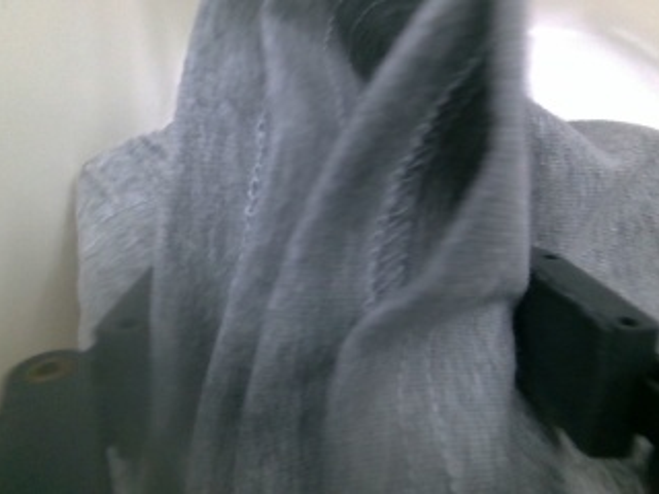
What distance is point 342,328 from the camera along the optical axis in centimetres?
8.5

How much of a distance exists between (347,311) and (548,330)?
3.8 cm

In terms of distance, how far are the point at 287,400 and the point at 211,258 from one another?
0.111ft

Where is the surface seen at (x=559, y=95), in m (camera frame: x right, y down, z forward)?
(0.085, -0.056, 0.167)

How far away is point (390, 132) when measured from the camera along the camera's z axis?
9.2cm

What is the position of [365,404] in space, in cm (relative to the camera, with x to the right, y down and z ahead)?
(0.6, 2.8, 7.9)

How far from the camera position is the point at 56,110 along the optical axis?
0.17 metres

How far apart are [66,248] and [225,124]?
0.08 m

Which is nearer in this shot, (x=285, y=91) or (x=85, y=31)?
(x=285, y=91)

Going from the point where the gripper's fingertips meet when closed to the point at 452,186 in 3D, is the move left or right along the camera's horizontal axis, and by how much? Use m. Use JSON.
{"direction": "right", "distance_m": 0.020}

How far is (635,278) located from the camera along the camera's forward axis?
11.7cm

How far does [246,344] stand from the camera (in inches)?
3.38

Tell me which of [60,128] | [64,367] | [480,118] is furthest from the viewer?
[60,128]

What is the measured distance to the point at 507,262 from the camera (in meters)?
0.09

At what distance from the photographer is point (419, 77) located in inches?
3.62

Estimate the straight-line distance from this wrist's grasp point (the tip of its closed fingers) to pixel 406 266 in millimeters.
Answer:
25

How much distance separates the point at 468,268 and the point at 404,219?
16 millimetres

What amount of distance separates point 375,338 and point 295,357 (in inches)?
0.60

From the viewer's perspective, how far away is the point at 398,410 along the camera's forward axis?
0.08m

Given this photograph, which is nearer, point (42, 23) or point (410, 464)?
point (410, 464)

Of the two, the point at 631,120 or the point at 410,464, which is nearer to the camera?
the point at 410,464

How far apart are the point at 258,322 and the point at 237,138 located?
4.6 cm

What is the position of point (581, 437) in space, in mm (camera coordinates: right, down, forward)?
(43, 32, 76)

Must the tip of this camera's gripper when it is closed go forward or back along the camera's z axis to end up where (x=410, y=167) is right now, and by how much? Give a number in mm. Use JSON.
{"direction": "back", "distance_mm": 20}

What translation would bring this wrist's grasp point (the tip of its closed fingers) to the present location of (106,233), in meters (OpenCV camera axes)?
(-0.065, -0.010, 0.005)

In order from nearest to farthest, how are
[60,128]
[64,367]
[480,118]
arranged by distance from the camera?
1. [64,367]
2. [480,118]
3. [60,128]

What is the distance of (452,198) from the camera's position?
3.65 inches
